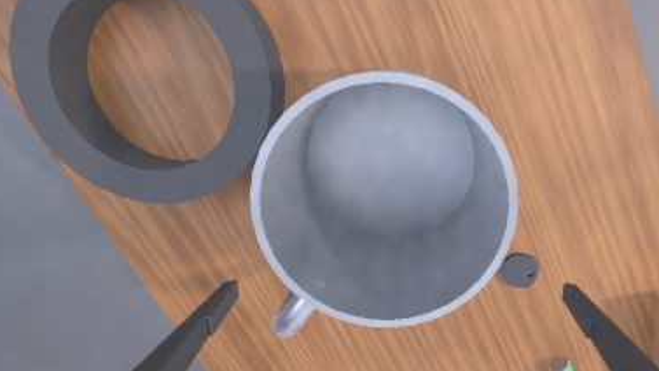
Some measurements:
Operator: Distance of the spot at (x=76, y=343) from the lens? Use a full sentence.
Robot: From the look of it, the spot at (x=76, y=343) is 28.0 cm from the camera.
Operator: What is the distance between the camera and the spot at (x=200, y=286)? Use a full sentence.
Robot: Looking through the camera, the spot at (x=200, y=286) is about 25.7 cm away.
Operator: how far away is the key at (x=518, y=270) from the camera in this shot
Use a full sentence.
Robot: The estimated depth of the key at (x=518, y=270) from the camera is 22.2 cm.
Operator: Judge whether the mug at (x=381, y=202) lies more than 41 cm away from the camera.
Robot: No
